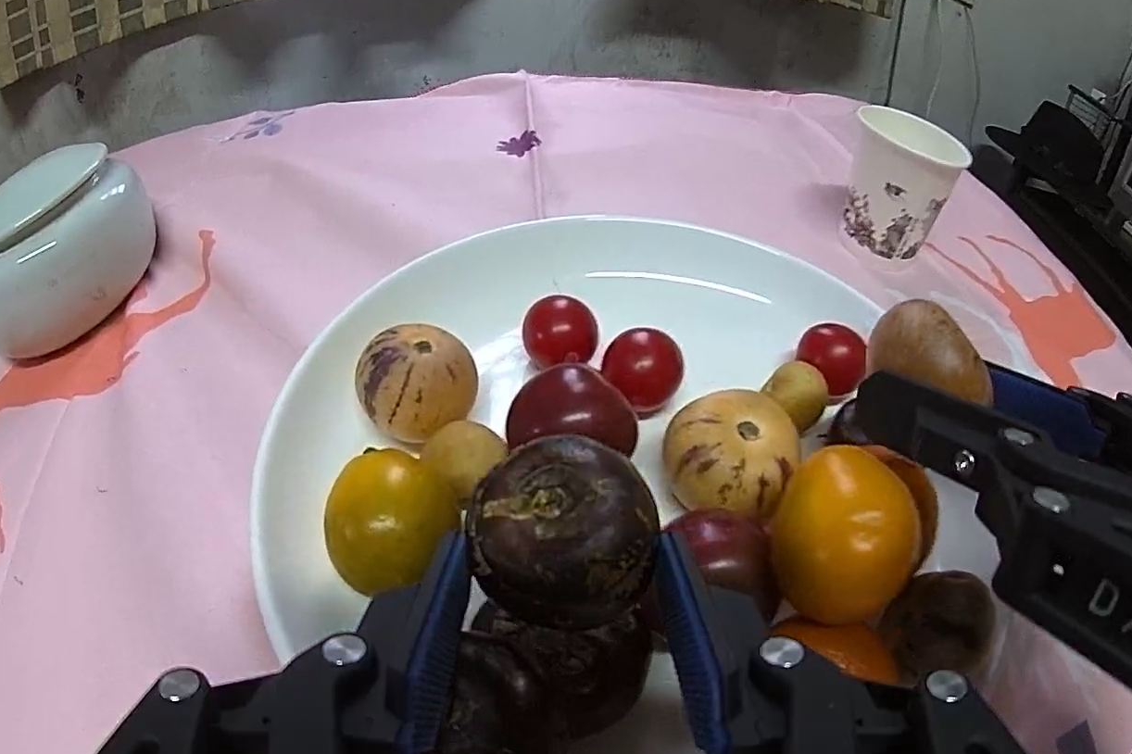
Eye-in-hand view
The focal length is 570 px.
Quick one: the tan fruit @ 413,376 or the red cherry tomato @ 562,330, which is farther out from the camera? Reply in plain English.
Measured from the camera, the farther of the red cherry tomato @ 562,330 and the tan fruit @ 413,376 is the red cherry tomato.

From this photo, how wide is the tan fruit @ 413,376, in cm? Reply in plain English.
From the image, the width of the tan fruit @ 413,376 is estimated at 4.0 cm.

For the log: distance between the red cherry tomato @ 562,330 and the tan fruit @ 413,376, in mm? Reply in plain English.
The red cherry tomato @ 562,330 and the tan fruit @ 413,376 sit about 60 mm from each other.

